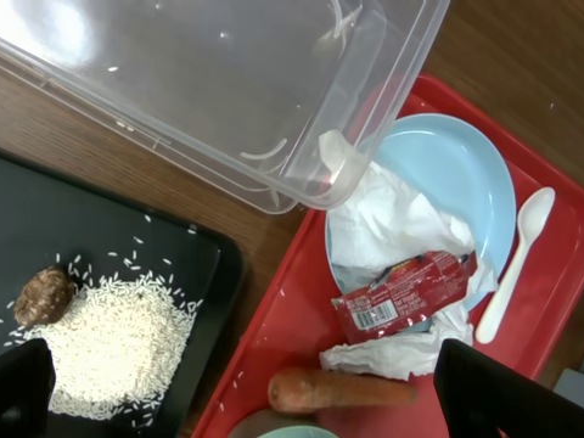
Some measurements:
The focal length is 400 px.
Operator: If the arm must approach the red wrapper from the side without crossing over the carrot in the image, should it come from the left or right?
A: right
B: left
Robot: A: right
Operator: If a printer prints this photo starting from its top edge, which of the carrot or the red wrapper gets printed first?
A: the carrot
B: the red wrapper
Robot: B: the red wrapper
Operator: If the carrot and the red wrapper were packed in a box in reverse order from how the photo shows them, which side would the red wrapper be on, left or right?
A: right
B: left
Robot: B: left
